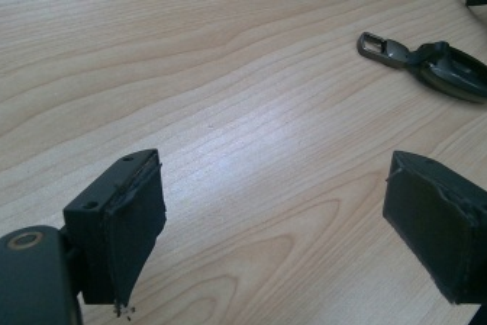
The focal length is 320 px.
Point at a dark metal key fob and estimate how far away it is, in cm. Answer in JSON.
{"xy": [439, 64], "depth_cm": 24.1}
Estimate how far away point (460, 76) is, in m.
0.246
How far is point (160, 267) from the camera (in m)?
0.140
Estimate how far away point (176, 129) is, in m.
0.168
